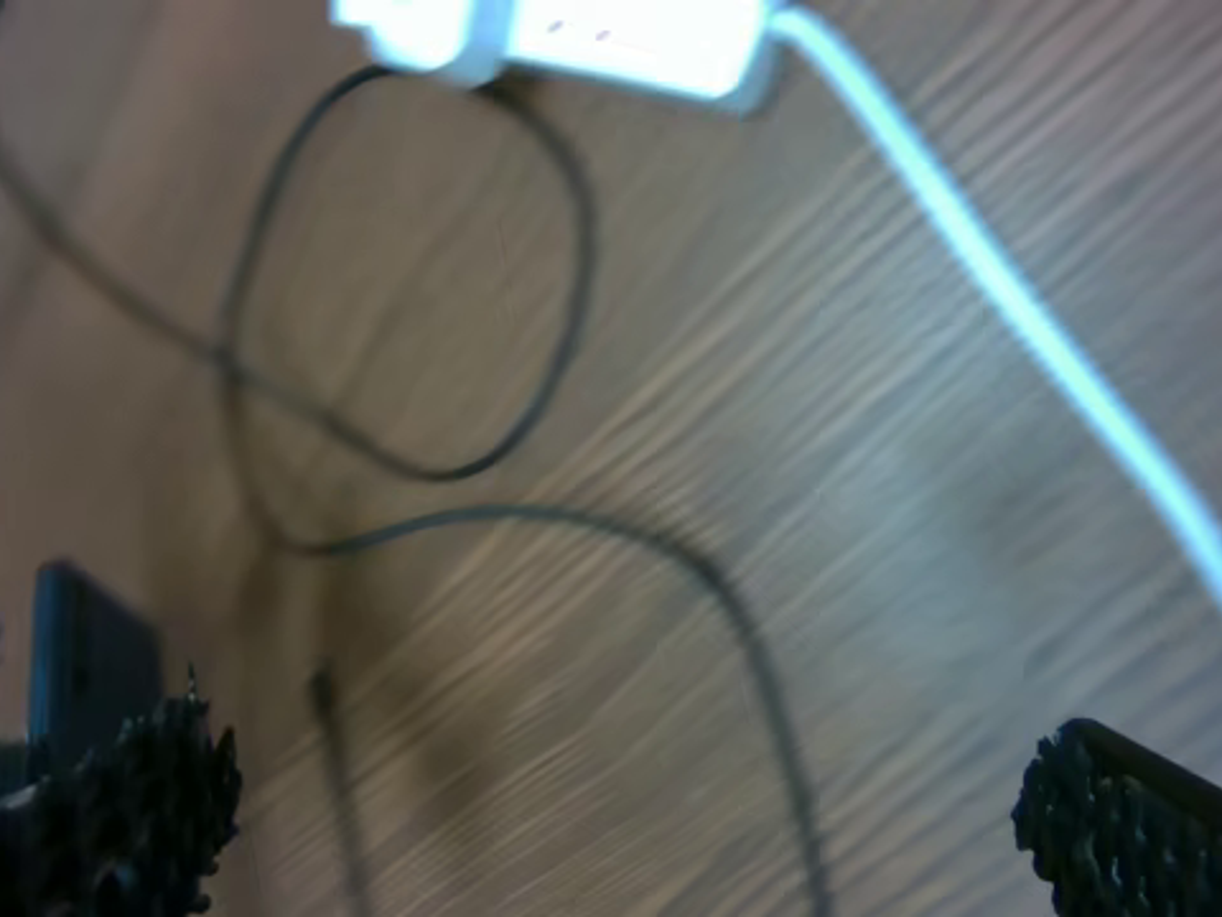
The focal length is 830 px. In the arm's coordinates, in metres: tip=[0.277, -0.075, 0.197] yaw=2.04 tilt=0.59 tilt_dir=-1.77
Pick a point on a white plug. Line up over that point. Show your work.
White plug: pixel (688, 49)
Spot straight below the gripper: (938, 518)
Gap right in the image ≈ -0.083 m
Gap up in the image ≈ 0.159 m
Image right, in the arm's axes = (cos(yaw), sin(yaw)) = (cos(2.04), sin(2.04)) = (-0.452, 0.892)
Image up, in the arm's axes = (-sin(yaw), cos(yaw)) = (-0.892, -0.452)
Move = gap right × image right + gap up × image up = -0.083 × (-0.452, 0.892) + 0.159 × (-0.892, -0.452) = (-0.104, -0.146) m
Target = tip + move = (0.277, -0.075) + (-0.104, -0.146) = (0.173, -0.221) m
Length of the move = √((-0.104)² + (-0.146)²) = 0.179 m
Lined up already (within 0.02 m)? 0.179 ≥ 0.02, so no
